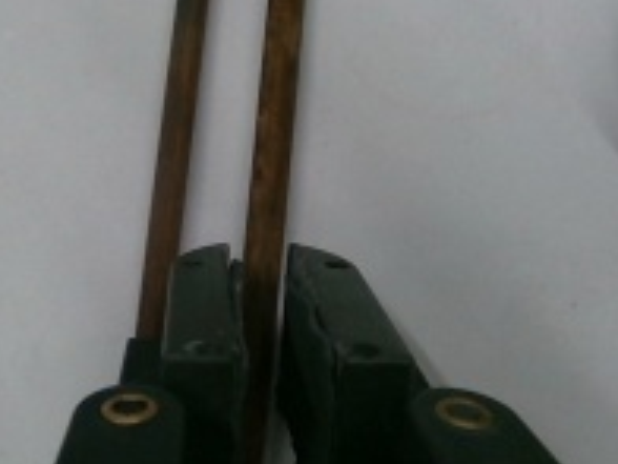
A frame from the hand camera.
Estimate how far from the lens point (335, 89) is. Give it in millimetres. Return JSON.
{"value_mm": 131}
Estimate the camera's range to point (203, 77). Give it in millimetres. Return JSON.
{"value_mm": 130}
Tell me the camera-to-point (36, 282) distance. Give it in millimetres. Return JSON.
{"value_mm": 111}
